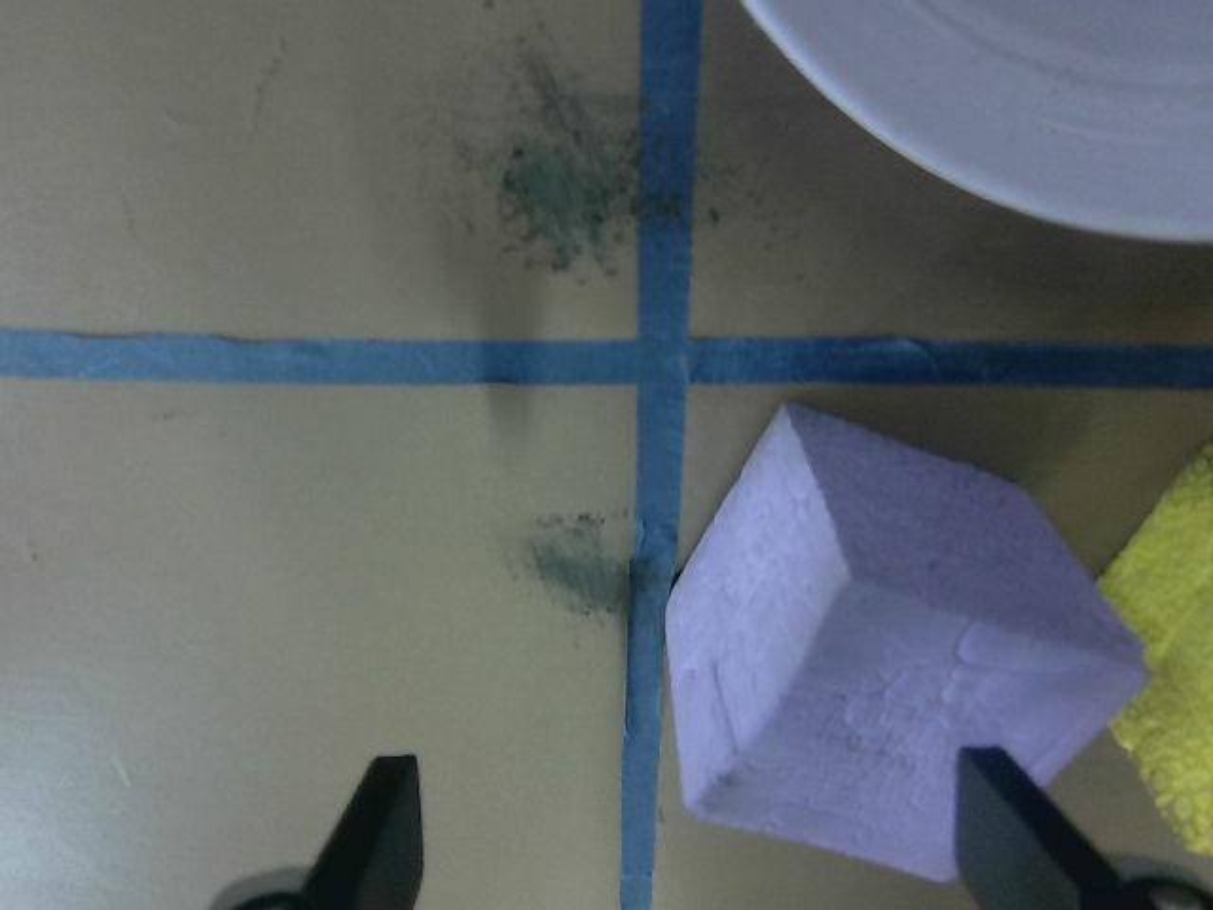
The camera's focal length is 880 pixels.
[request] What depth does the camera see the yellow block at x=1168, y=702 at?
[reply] The yellow block at x=1168, y=702 appears at a camera distance of 177 millimetres.
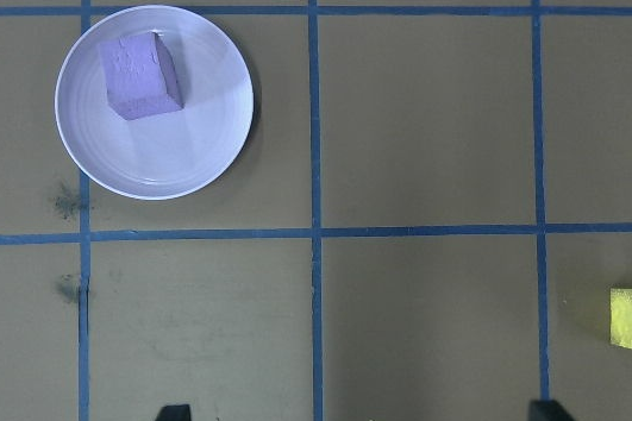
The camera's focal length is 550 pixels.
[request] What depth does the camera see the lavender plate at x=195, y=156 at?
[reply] The lavender plate at x=195, y=156 appears at a camera distance of 576 millimetres.
